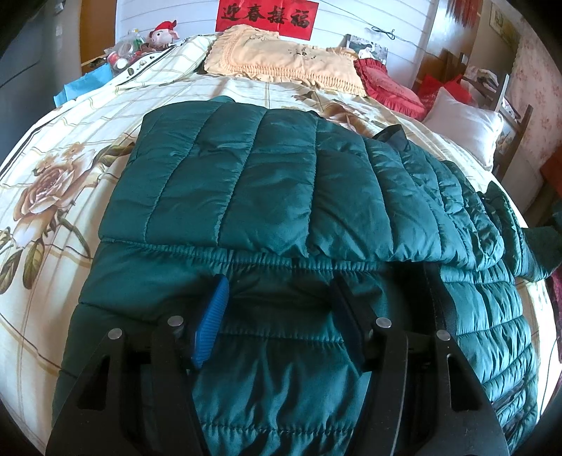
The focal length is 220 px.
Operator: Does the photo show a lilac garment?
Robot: nope
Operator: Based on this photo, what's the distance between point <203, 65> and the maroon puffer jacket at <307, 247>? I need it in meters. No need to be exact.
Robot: not in frame
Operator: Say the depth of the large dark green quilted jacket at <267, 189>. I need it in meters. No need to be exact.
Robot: about 0.13m
